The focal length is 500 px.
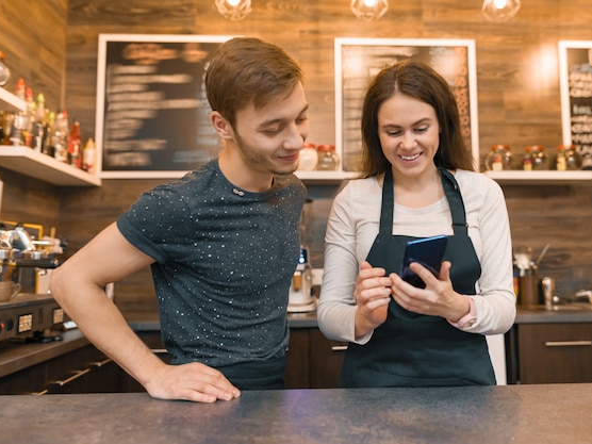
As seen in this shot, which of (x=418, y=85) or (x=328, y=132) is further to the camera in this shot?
(x=328, y=132)

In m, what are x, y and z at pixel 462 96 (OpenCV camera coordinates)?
(0.98, -0.74, 2.93)

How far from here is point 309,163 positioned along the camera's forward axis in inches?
106

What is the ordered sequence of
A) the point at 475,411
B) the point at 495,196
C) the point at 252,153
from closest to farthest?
the point at 475,411, the point at 252,153, the point at 495,196

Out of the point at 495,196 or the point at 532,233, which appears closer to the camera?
the point at 495,196

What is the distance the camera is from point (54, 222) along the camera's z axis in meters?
2.86

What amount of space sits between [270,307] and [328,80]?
2.10 meters

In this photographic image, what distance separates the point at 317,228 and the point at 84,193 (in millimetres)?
1351

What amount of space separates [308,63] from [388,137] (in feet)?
5.99

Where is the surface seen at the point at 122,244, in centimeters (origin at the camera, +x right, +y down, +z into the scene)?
(-35, 5, 103)

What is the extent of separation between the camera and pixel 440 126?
4.44 feet

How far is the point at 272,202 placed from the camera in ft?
3.96

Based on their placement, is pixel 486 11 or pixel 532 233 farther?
pixel 532 233

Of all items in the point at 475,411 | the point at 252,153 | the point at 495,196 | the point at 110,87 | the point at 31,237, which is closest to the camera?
the point at 475,411

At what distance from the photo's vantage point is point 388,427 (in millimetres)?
721

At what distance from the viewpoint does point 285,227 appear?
1.22 m

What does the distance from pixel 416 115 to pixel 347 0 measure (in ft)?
6.62

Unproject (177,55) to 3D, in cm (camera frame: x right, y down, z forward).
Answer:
(-69, -96, 292)

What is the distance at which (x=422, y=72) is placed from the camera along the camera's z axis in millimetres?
1301

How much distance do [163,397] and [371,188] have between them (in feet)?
2.55

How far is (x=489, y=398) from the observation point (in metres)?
0.87

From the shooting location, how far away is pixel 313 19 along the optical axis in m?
2.99

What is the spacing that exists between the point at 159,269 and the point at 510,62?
2681 millimetres
